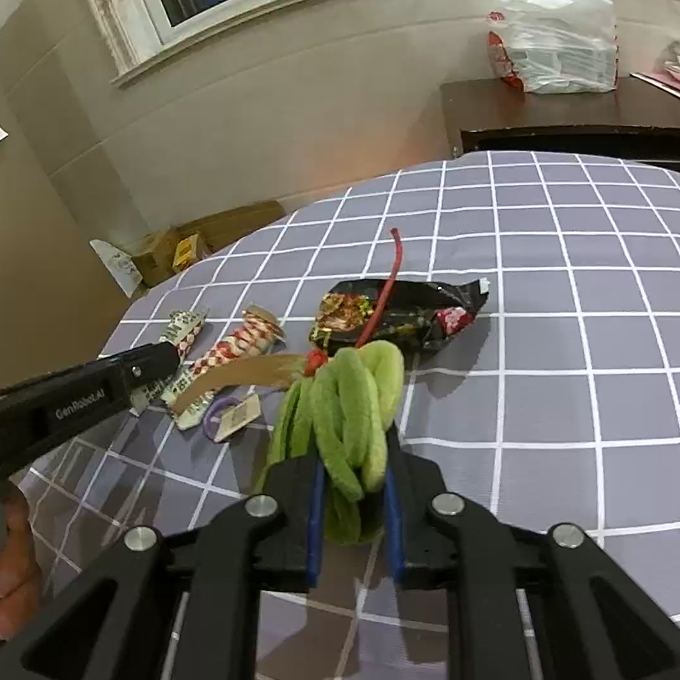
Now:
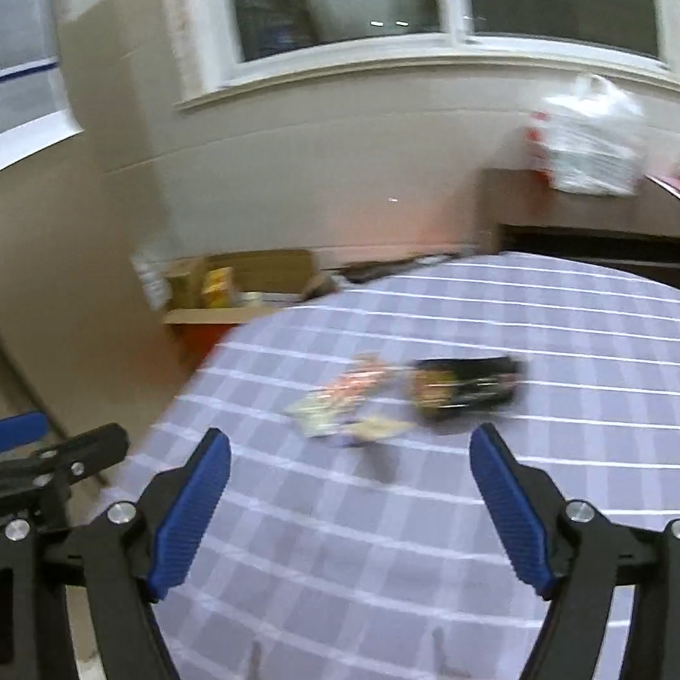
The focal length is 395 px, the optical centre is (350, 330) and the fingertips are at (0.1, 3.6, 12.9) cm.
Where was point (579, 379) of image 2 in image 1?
[562, 303]
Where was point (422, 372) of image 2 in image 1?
[327, 306]
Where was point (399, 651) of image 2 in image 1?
out of view
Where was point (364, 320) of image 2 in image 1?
[276, 262]
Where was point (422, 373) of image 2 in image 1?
[326, 308]
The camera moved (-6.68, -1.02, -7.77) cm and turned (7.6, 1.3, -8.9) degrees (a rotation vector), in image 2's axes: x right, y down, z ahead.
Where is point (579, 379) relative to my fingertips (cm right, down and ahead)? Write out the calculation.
In image 1: (562, 303)
Lens distortion: too large to triangulate
Estimated depth ≈ 25.1 cm
Right of the camera ≈ 16.8 cm
Down from the camera ≈ 3.6 cm
Offset = (right, down, depth) - fingertips = (16.8, 3.6, 25.1) - (0.1, 3.6, 12.9) = (16.7, 0.0, 12.2) cm
Between the fingers? no
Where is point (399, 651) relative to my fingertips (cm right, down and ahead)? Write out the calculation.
In image 1: out of view, so can't triangulate
Estimated depth ≈ 13.5 cm
Right of the camera ≈ 2.3 cm
Down from the camera ≈ 14.7 cm
Offset = (right, down, depth) - fingertips = (2.3, 14.7, 13.5) - (0.1, 3.6, 12.9) = (2.2, 11.1, 0.6) cm
Between the fingers? no
